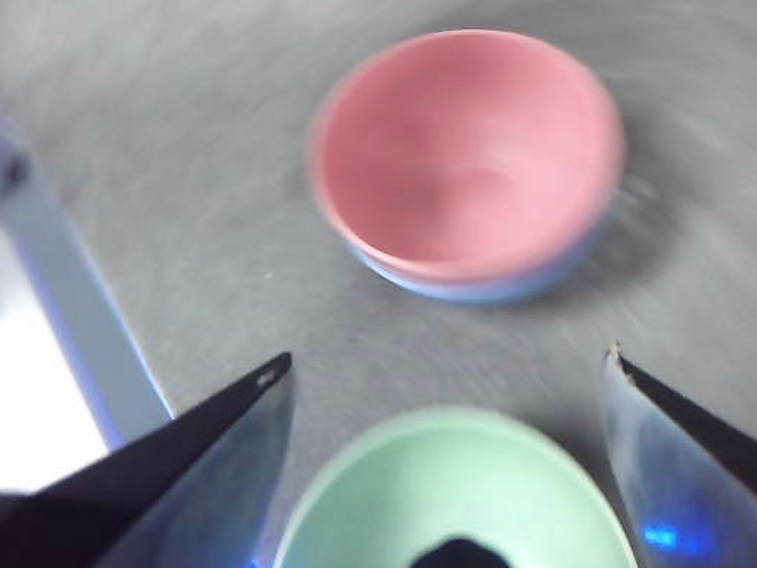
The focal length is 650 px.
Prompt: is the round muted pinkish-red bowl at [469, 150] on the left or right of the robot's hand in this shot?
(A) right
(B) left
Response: (A)

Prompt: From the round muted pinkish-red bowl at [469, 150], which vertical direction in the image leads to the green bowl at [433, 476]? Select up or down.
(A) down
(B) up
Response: (A)

